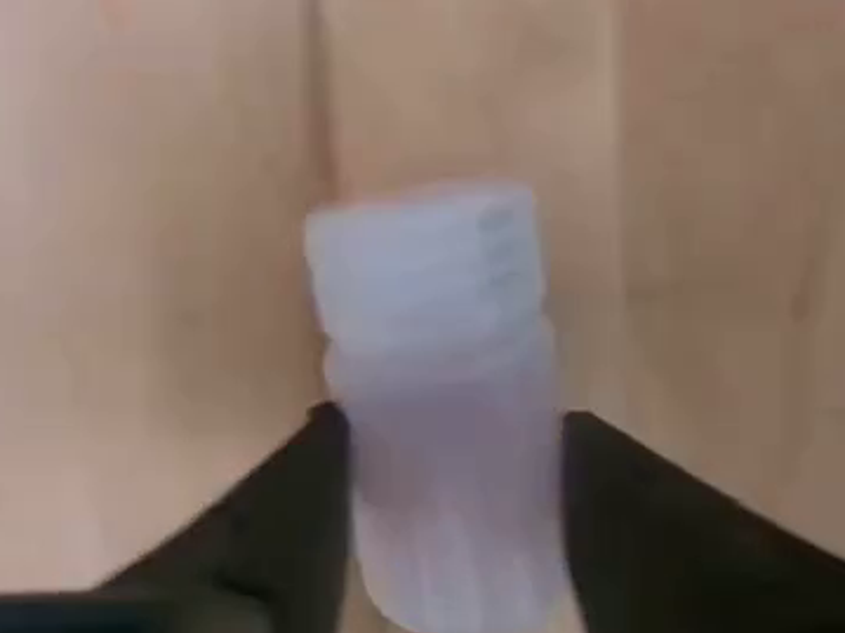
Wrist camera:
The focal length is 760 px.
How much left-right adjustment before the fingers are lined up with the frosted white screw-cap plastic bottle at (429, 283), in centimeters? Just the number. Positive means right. -0.6
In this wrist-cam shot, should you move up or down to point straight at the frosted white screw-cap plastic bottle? up
